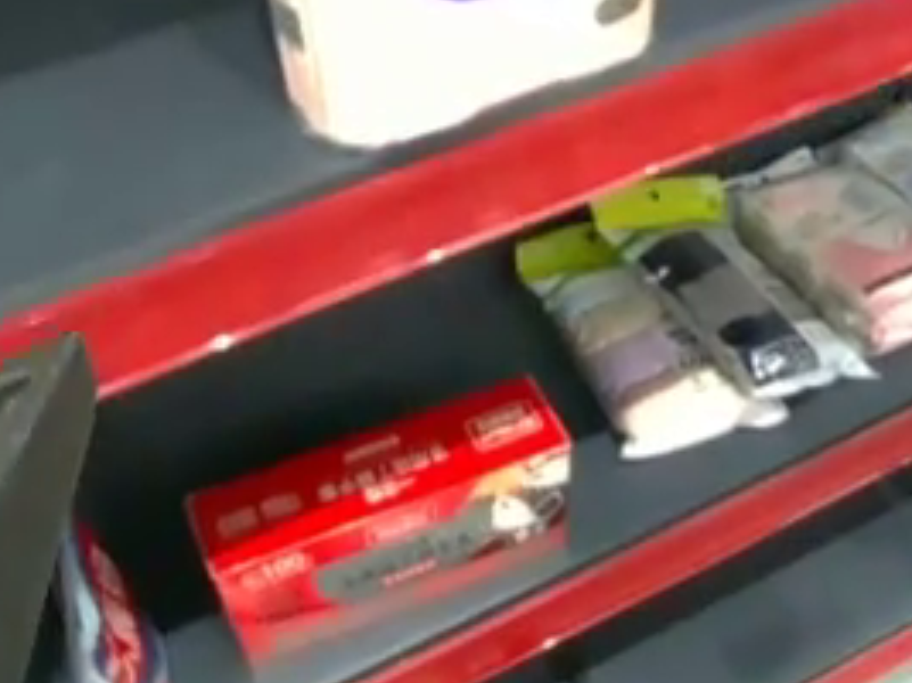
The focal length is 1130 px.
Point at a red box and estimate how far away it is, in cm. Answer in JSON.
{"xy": [377, 517], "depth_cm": 68.1}
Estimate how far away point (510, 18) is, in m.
0.422
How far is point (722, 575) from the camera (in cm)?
122.0
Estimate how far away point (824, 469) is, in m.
0.862
